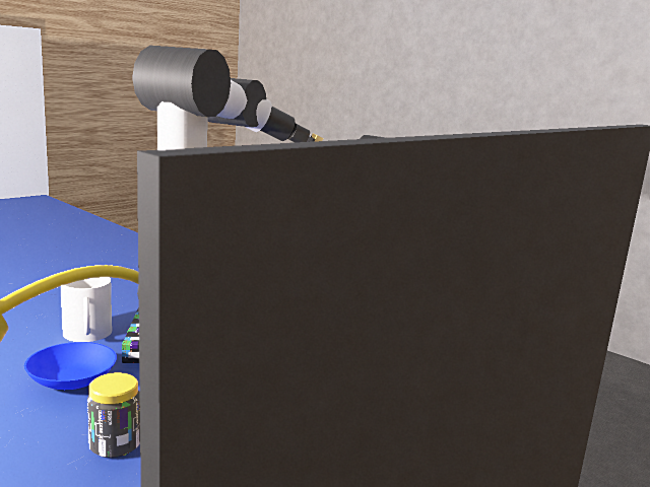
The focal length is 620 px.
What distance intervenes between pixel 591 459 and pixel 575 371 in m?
1.726

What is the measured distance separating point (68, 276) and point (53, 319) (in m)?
0.771

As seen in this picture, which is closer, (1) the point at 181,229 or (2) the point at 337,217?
(1) the point at 181,229

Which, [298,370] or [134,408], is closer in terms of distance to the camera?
[298,370]

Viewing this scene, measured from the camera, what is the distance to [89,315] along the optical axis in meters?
1.172

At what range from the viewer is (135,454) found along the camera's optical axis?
2.836 ft

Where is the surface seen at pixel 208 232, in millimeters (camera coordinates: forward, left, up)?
(344, 64, 6)

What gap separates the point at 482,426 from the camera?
702 mm

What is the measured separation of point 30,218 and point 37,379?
1.168 metres

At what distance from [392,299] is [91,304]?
2.734 feet

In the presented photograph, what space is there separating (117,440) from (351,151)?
0.613 meters

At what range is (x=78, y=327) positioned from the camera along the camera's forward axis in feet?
3.850

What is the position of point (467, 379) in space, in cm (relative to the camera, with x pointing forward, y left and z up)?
(64.2, -14.7, -14.1)

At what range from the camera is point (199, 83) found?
857 millimetres

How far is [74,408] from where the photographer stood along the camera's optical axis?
963 millimetres

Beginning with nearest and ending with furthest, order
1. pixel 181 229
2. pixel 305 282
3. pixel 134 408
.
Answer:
pixel 181 229, pixel 305 282, pixel 134 408

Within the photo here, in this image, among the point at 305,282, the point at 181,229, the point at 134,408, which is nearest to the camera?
the point at 181,229

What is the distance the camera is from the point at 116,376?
870 millimetres

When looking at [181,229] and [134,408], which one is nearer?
[181,229]

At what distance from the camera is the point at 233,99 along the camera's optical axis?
3.616 feet

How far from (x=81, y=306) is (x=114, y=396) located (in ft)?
1.281

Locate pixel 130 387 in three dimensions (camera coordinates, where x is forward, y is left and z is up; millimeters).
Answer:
(846, 264, -195)

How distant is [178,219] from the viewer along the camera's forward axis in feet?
1.073
